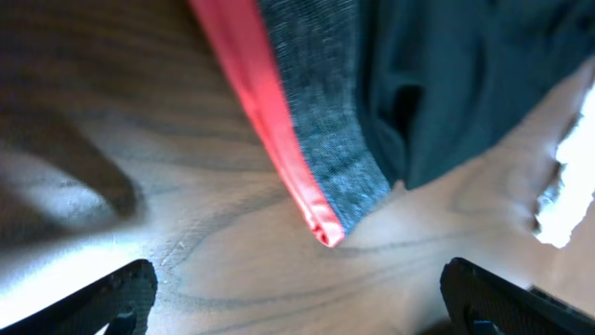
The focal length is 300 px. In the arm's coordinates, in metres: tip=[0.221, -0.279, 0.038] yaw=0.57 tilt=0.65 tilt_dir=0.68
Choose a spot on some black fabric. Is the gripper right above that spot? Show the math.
Black fabric: pixel (466, 59)
Spot straight below the gripper: (230, 210)
Error right in the image ≈ 0.140 m
Error up in the image ≈ 0.061 m
Image right, in the arm's axes = (cos(yaw), sin(yaw)) = (cos(0.57), sin(0.57)) = (0.842, 0.540)
Image up, in the arm's axes = (-sin(yaw), cos(yaw)) = (-0.540, 0.842)
Move = error right × image right + error up × image up = 0.140 × (0.842, 0.540) + 0.061 × (-0.540, 0.842) = (0.085, 0.127) m
Target = tip + move = (0.221, -0.279) + (0.085, 0.127) = (0.306, -0.152) m
Distance to move = √(0.085² + 0.127²) = 0.153 m
Lined up (within 0.02 m)? 0.153 ≥ 0.02, so no
